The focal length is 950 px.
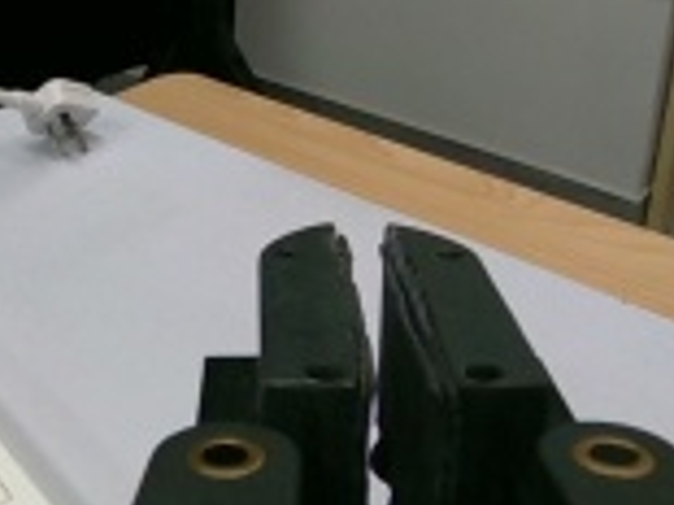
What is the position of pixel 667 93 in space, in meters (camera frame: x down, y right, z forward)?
(-0.242, 0.499, 1.466)

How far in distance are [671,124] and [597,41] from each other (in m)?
0.170

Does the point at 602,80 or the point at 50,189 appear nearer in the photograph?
the point at 50,189

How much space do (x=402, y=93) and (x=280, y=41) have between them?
0.275 meters

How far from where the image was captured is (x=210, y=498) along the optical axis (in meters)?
0.066

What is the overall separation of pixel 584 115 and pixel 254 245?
1.184m

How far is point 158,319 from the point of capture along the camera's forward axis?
41.4cm

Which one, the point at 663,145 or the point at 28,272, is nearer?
the point at 28,272

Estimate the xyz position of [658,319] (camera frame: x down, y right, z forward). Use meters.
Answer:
(0.029, 0.136, 0.413)

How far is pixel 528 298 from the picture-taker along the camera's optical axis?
42.7 cm

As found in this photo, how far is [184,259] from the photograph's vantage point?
0.456 m

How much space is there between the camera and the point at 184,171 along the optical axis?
0.530 metres

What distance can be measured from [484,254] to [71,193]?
0.224m

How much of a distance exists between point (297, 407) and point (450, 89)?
63.73 inches

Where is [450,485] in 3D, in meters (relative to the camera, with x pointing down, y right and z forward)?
(0.019, 0.009, 0.078)

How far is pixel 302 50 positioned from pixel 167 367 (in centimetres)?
147.6

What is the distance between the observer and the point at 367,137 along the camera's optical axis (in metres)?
0.605

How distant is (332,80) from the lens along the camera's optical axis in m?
1.793

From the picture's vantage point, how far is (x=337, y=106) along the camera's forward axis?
5.864 feet

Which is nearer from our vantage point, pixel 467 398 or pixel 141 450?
pixel 467 398

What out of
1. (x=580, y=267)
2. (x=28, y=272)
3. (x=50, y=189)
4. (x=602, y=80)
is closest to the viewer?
(x=28, y=272)

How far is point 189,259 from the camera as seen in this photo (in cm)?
45.6

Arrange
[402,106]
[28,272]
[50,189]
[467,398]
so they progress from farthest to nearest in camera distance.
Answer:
[402,106] → [50,189] → [28,272] → [467,398]
